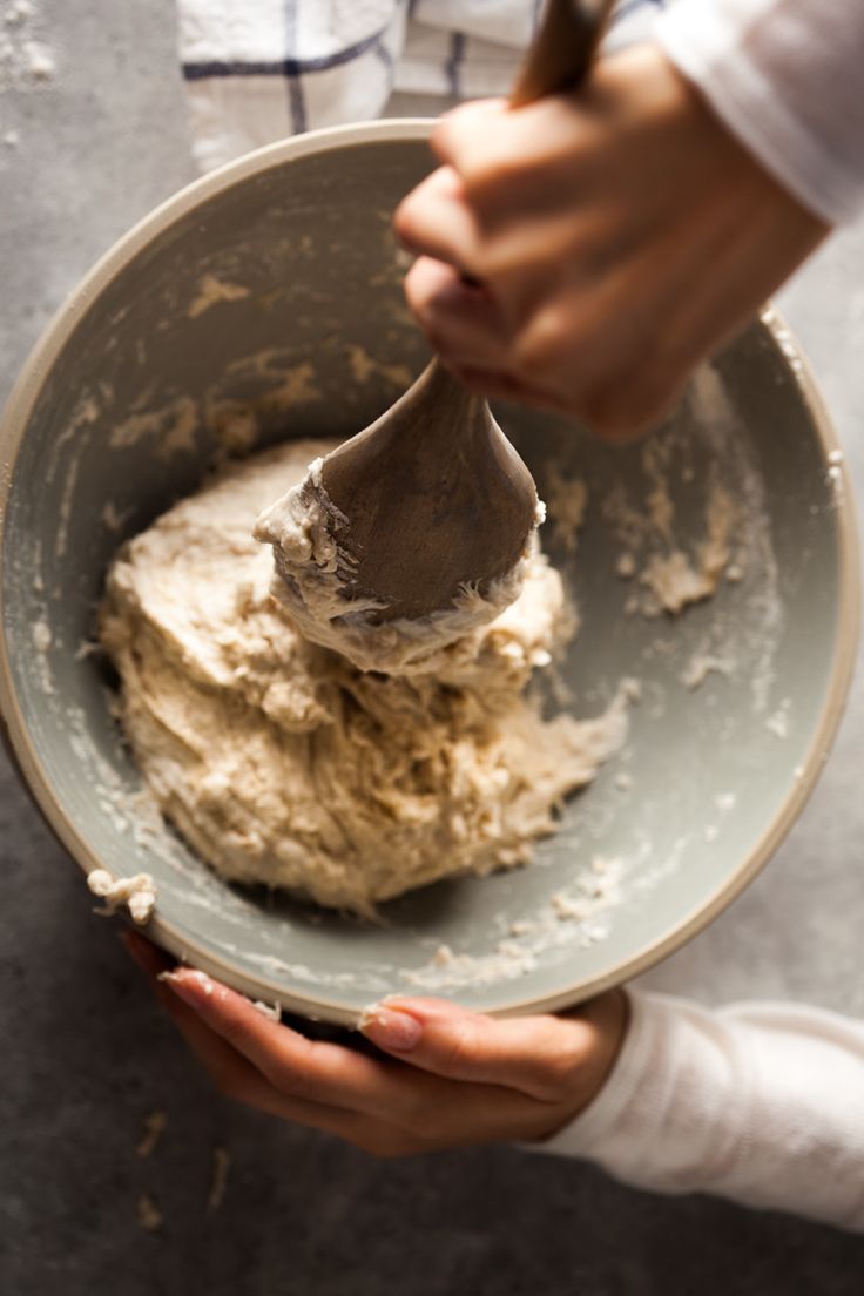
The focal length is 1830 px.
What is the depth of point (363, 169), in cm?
56.9
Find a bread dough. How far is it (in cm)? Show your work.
Pixel: (330, 721)
Opposite edges: (105, 608), (552, 822)
Apparent size = √((552 − 105)² + (822 − 608)²) = 496 px
Real size ≈ 16.5 cm
Distance = focal length × real size ÷ apparent size = 1830 × 16.5 ÷ 496 = 60.9 cm
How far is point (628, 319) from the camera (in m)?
0.416
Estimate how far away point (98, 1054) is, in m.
0.674
